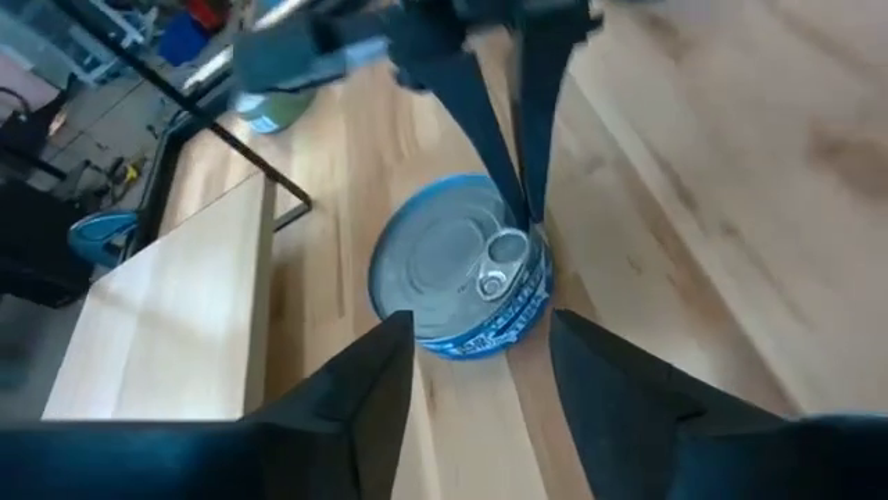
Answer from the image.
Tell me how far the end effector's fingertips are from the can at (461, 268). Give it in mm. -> about 90 mm
